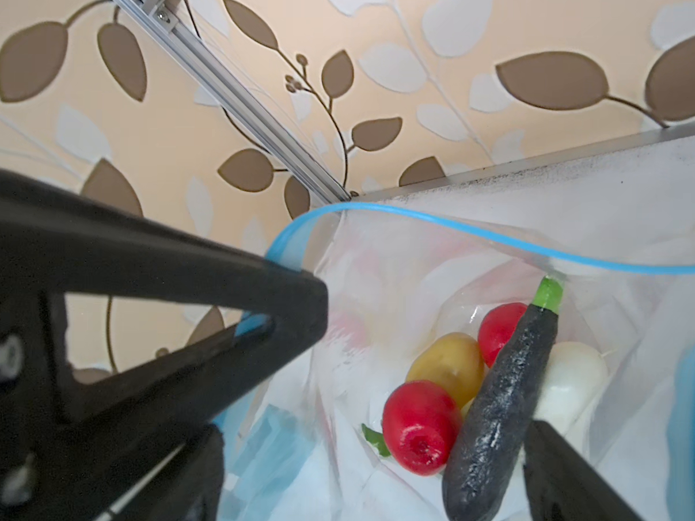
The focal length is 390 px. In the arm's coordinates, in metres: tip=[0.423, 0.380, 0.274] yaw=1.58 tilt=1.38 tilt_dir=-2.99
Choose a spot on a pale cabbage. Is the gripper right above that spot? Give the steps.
Pale cabbage: at (573, 378)
Going straight down, the gripper lands: below the picture
Error right in the picture ≈ 0.022 m
Error up in the picture ≈ 0.100 m
Picture right, in the arm's axes = (cos(yaw), sin(yaw)) = (cos(1.58), sin(1.58)) = (-0.009, 1.000)
Picture up, in the arm's axes = (-sin(yaw), cos(yaw)) = (-1.000, -0.009)
Move = error right × picture right + error up × picture up = 0.022 × (-0.009, 1.000) + 0.100 × (-1.000, -0.009) = (-0.100, 0.021) m
New position = tip + move = (0.423, 0.380) + (-0.100, 0.021) = (0.323, 0.401) m
Length of the move = √((-0.100)² + 0.021²) = 0.102 m
Lined up (within 0.02 m)? 0.102 ≥ 0.02, so no
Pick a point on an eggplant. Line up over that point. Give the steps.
Eggplant: at (501, 415)
Going straight down, the gripper lands: below the picture
Error right in the picture ≈ -0.021 m
Error up in the picture ≈ 0.074 m
Picture right, in the arm's axes = (cos(yaw), sin(yaw)) = (cos(1.58), sin(1.58)) = (-0.009, 1.000)
Picture up, in the arm's axes = (-sin(yaw), cos(yaw)) = (-1.000, -0.009)
Move = error right × picture right + error up × picture up = -0.021 × (-0.009, 1.000) + 0.074 × (-1.000, -0.009) = (-0.074, -0.022) m
New position = tip + move = (0.423, 0.380) + (-0.074, -0.022) = (0.349, 0.358) m
Length of the move = √((-0.074)² + (-0.022)²) = 0.077 m
Lined up to begin with (within 0.02 m)? 0.077 ≥ 0.02, so no
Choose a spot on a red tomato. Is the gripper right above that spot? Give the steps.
Red tomato: at (420, 436)
Going straight down, the gripper lands: below the picture
Error right in the picture ≈ -0.087 m
Error up in the picture ≈ 0.082 m
Picture right, in the arm's axes = (cos(yaw), sin(yaw)) = (cos(1.58), sin(1.58)) = (-0.009, 1.000)
Picture up, in the arm's axes = (-sin(yaw), cos(yaw)) = (-1.000, -0.009)
Move = error right × picture right + error up × picture up = -0.087 × (-0.009, 1.000) + 0.082 × (-1.000, -0.009) = (-0.081, -0.088) m
New position = tip + move = (0.423, 0.380) + (-0.081, -0.088) = (0.342, 0.292) m
Length of the move = √((-0.081)² + (-0.088)²) = 0.120 m
Lined up (within 0.02 m)? 0.120 ≥ 0.02, so no
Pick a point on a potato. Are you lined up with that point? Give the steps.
Potato: at (447, 367)
Going straight down, the gripper lands: below the picture
Error right in the picture ≈ -0.070 m
Error up in the picture ≈ 0.140 m
Picture right, in the arm's axes = (cos(yaw), sin(yaw)) = (cos(1.58), sin(1.58)) = (-0.009, 1.000)
Picture up, in the arm's axes = (-sin(yaw), cos(yaw)) = (-1.000, -0.009)
Move = error right × picture right + error up × picture up = -0.070 × (-0.009, 1.000) + 0.140 × (-1.000, -0.009) = (-0.139, -0.071) m
New position = tip + move = (0.423, 0.380) + (-0.139, -0.071) = (0.284, 0.309) m
Length of the move = √((-0.139)² + (-0.071)²) = 0.156 m
Lined up (within 0.02 m)? 0.156 ≥ 0.02, so no
